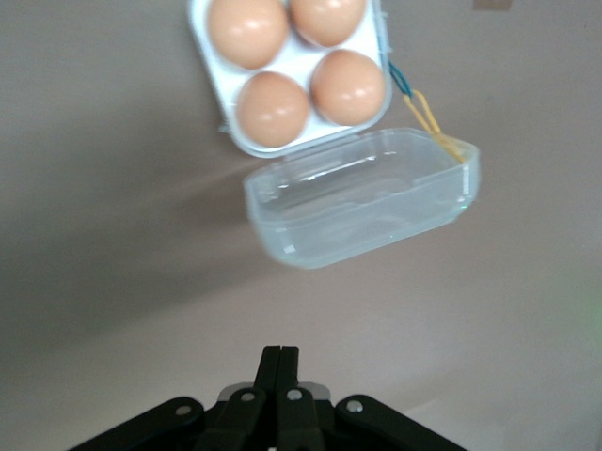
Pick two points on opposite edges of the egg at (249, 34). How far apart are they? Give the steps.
Physical size: about 3.9 cm
Edges: (209, 34), (287, 34)
Size in the image = 287 - 209 = 78 px
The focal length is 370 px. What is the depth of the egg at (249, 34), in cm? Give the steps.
Distance from the camera = focal length * physical size / size in the image = 370 * 3.9 / 78 = 18.5 cm
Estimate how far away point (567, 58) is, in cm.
27.8
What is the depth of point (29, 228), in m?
0.247
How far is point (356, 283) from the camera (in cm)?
32.9
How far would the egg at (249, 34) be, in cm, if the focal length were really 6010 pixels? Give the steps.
Distance from the camera = focal length * physical size / size in the image = 6010 * 3.9 / 78 = 300.5 cm
